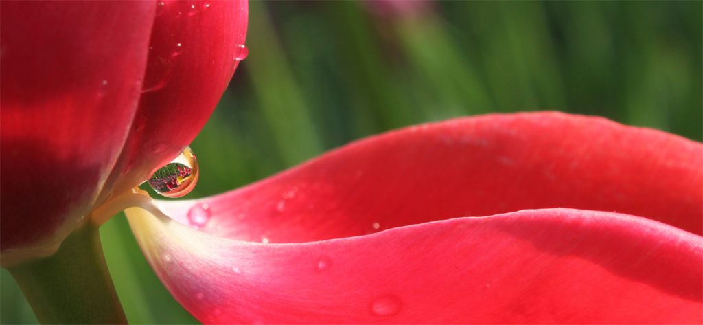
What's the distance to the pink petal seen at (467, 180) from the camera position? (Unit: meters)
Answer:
I'd estimate 0.088 meters.
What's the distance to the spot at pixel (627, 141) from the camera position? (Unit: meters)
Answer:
I'd estimate 0.084 meters.
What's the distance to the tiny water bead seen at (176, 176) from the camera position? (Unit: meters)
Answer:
I'd estimate 0.083 meters.
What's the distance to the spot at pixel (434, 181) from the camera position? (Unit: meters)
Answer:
I'd estimate 0.088 meters.
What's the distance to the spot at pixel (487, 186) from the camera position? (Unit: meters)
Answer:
I'd estimate 0.087 meters.
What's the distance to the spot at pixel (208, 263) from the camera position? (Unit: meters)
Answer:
I'd estimate 0.070 meters.
